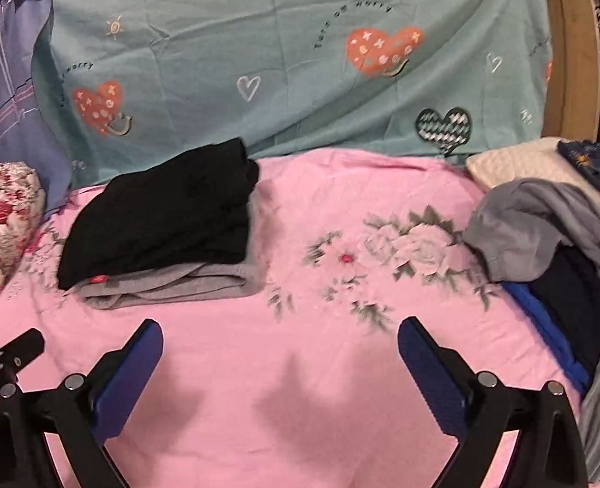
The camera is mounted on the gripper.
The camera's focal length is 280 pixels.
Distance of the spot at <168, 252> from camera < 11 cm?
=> No.
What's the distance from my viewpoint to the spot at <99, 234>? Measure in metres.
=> 0.281 m.
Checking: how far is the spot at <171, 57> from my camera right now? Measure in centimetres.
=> 41.2 cm.
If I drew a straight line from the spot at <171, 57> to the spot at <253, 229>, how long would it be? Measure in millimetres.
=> 385 mm.
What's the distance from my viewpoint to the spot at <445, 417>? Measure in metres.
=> 0.068 m.
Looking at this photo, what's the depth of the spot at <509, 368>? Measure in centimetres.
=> 22.4 cm.
